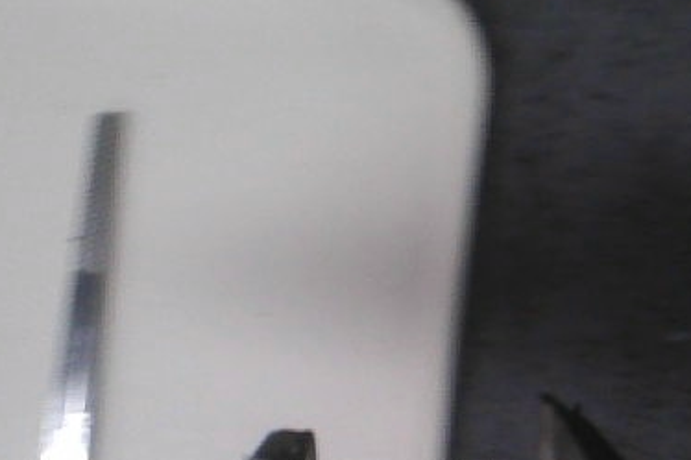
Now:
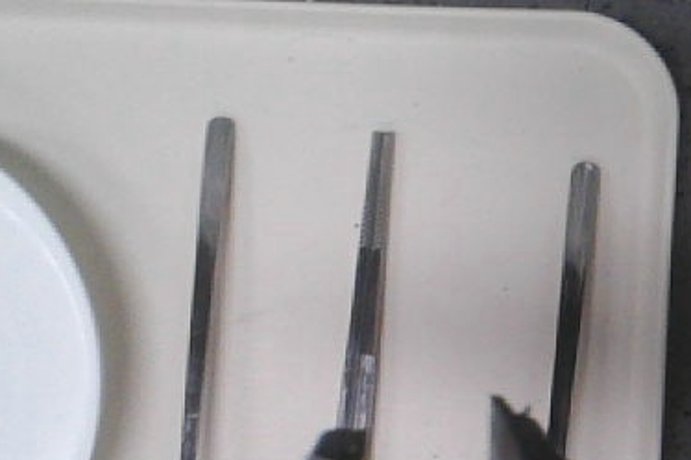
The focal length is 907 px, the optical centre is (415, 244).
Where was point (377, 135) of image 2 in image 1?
[101, 118]
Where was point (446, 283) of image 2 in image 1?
[195, 310]
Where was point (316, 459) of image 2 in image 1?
on the gripper
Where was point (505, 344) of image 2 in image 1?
[273, 384]
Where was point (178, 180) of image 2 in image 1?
out of view
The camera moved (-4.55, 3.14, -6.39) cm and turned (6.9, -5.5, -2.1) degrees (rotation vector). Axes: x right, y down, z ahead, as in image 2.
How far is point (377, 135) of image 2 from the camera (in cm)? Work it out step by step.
In image 1: (101, 118)
Lens distortion: small
With the camera's turn undone = (101, 118) rotated by (-6.9, 5.5, 2.1) degrees = (201, 221)
Shift in x = 201 - 377 = -176 px
Pixels from centre = 201 - 415 = -214 px
Depth = (focal length · move right - pixels from centre · move ahead) / shift = (907 · (-4.55) - (-214) · (-6.39)) / (-176) = (-4126.85 - 1367.46) / (-176) = -5494.31 / (-176) = 31.2 cm
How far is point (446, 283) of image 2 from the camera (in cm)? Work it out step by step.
In image 1: (195, 310)
Lens distortion: small
With the camera's turn undone = (195, 310) rotated by (-6.9, 5.5, 2.1) degrees = (279, 413)
Shift in x = 279 - 446 = -167 px
Pixels from centre = 279 - 415 = -136 px
Depth = (focal length · move right - pixels from centre · move ahead) / shift = (907 · (-4.55) - (-136) · (-6.39)) / (-167) = (-4126.85 - 869.04) / (-167) = -4995.89 / (-167) = 29.9 cm
